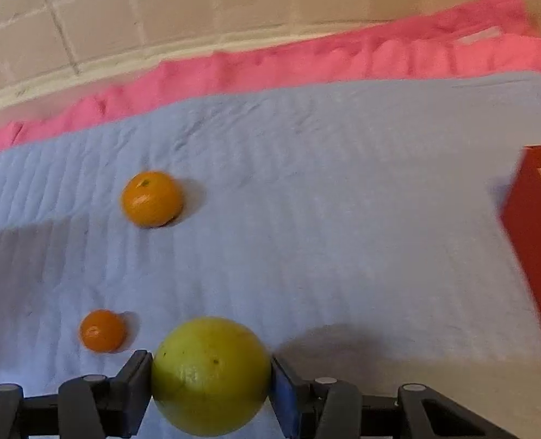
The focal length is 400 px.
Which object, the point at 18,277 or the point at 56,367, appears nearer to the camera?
the point at 56,367

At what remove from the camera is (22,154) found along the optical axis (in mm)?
325

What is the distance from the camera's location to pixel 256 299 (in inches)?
9.09

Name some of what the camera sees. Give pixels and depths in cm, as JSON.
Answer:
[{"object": "small orange", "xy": [103, 331], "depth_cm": 20.4}, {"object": "yellow-green round fruit", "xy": [211, 377], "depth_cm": 11.5}]

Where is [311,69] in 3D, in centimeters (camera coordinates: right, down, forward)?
(4.1, -14.0, 36.4)

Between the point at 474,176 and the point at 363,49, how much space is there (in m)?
0.16

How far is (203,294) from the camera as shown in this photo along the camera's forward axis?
0.23m

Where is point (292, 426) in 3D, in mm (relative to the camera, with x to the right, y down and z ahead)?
(7, 53, 96)

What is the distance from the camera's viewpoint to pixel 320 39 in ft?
1.22

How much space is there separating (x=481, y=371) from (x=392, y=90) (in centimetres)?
24.9

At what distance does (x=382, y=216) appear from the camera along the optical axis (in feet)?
0.87

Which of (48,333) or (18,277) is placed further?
(18,277)

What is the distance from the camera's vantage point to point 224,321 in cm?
13.0

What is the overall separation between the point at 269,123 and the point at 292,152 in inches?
1.54

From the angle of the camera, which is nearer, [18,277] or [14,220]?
[18,277]

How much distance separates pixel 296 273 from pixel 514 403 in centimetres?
15.3

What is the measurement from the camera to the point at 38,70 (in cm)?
35.9

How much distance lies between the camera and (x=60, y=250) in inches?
10.12
